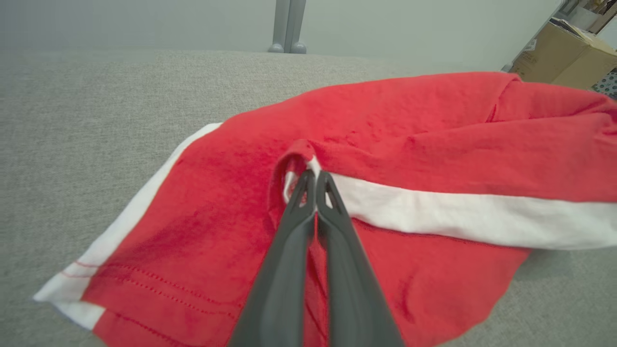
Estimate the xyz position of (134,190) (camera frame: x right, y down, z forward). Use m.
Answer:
(-0.086, 0.011, 0.114)

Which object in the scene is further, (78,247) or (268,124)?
(268,124)

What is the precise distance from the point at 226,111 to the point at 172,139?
1.66 inches

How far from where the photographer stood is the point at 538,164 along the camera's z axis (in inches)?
5.54

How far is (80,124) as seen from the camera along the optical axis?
127 millimetres

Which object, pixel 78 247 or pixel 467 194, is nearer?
pixel 78 247

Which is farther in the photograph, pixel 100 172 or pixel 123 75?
pixel 123 75

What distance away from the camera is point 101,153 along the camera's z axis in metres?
0.121

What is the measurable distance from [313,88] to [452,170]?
4.92 inches

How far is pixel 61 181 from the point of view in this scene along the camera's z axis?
109 mm

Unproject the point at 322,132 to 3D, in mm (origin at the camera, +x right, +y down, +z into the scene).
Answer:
(9, -22, 148)

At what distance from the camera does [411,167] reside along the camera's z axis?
0.144 m

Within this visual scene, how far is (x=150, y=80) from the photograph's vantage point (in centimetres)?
16.6

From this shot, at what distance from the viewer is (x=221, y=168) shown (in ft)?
0.416

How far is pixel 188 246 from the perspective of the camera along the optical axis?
10.9 centimetres

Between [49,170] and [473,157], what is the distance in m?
0.239

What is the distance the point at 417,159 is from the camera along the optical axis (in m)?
0.145

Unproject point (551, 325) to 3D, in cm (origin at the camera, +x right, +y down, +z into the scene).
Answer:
(14.3, 9.3, 12.6)

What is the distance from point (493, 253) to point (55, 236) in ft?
0.743

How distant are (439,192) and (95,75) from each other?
9.36 inches

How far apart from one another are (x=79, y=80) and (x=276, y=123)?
133mm
